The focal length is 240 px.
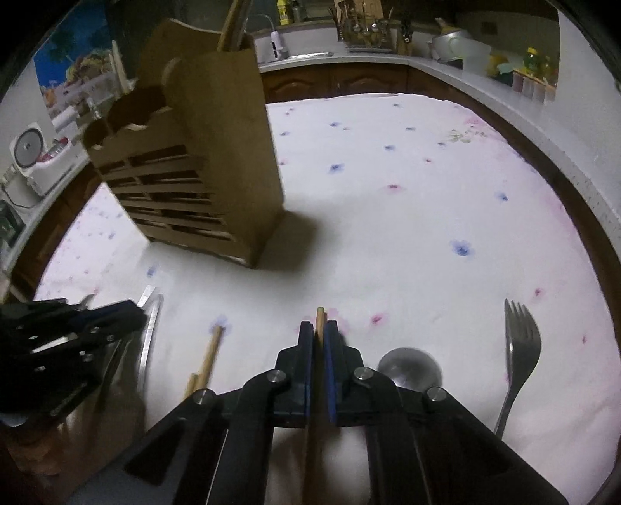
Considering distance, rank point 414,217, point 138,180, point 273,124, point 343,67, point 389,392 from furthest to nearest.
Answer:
point 343,67
point 273,124
point 414,217
point 138,180
point 389,392

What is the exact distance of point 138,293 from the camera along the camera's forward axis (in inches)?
6.29

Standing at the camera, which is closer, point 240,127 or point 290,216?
point 240,127

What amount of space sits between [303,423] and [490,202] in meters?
0.221

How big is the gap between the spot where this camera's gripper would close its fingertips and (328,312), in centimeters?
1.4

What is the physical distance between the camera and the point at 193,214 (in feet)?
0.452

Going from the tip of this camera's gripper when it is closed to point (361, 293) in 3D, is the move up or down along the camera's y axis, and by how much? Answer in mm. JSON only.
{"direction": "up", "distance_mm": 21}

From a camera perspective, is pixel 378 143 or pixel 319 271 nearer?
pixel 319 271

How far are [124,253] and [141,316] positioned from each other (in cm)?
10.7

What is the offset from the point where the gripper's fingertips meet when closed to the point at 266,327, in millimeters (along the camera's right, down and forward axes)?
(-29, -1, 4)

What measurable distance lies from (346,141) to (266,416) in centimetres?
27.7

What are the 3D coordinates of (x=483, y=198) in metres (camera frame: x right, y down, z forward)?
(0.154, -0.063, 0.173)

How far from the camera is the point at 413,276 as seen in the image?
140mm

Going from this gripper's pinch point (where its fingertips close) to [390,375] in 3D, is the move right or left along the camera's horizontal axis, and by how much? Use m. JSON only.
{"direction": "right", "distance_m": 0.037}

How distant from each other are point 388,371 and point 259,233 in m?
0.119

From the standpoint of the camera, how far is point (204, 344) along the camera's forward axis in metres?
0.130

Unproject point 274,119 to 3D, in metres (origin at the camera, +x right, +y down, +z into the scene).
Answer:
(-0.065, -0.234, 0.323)

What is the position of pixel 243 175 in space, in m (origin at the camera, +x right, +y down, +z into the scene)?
(-0.041, -0.053, 0.127)

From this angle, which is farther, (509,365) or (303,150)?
(303,150)

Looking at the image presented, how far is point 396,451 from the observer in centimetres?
4.5

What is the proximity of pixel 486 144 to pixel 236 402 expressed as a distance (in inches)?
14.44

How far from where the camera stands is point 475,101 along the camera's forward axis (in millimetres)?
337

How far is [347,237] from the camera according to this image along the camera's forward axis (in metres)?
0.165

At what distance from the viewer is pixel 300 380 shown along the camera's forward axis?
0.077m

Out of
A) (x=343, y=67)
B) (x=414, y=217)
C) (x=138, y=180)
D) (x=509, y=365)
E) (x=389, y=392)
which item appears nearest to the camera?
(x=389, y=392)

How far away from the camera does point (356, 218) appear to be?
175 mm

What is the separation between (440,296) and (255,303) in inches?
4.46
